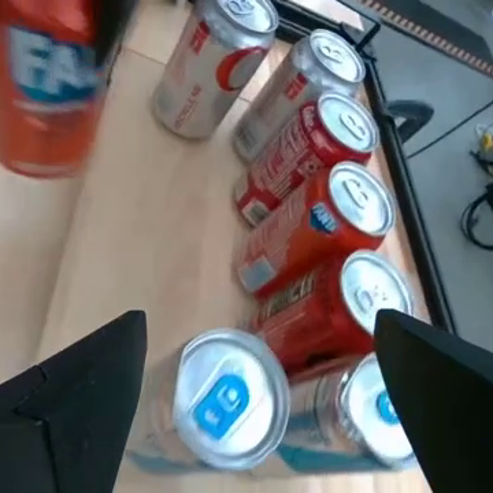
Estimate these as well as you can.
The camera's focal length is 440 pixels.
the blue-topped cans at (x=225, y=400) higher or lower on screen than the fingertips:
lower
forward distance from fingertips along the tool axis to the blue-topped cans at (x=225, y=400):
4.2 cm
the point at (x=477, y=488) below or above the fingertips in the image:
below
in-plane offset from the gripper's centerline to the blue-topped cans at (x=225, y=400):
left: 1.0 cm and down: 5.8 cm
